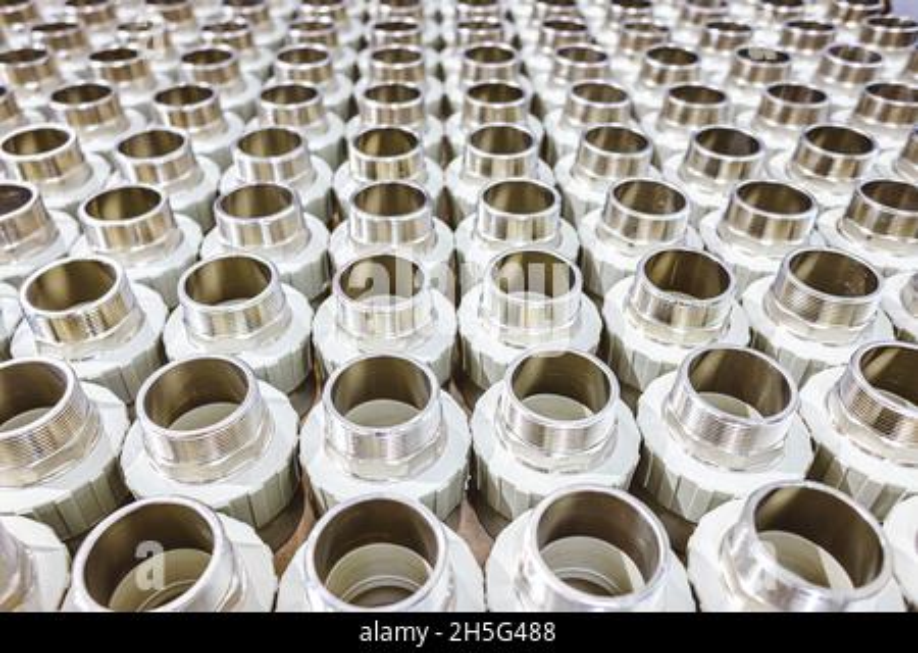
the depth at the metal pipe coupling at (172, 562) (centimeters)? Reply in plain English. -> It's roughly 46.1 cm from the lens.
From where the camera sits, does the spot at (523, 492) lie nearer than the spot at (761, 225)? Answer yes or no. -> Yes
In this picture, how far from the camera is the nickel plated fitting at (792, 554) (centimeters)? Reply in plain English. -> The depth is 47.1 cm.
In three-dimensional space, how far apart are the nickel plated fitting at (792, 554) and the spot at (523, 492) (centimeters)? Reply in plain English. -> I'd say 12.2 cm.
How far from the camera would you say the spot at (451, 449) is (centimeters)? Reply in plain English. -> 49.0 cm or so.
Checking: how far is the spot at (100, 492) from my camera right now (centimeters)? Reply in plain English. -> I'd estimate 48.4 cm.
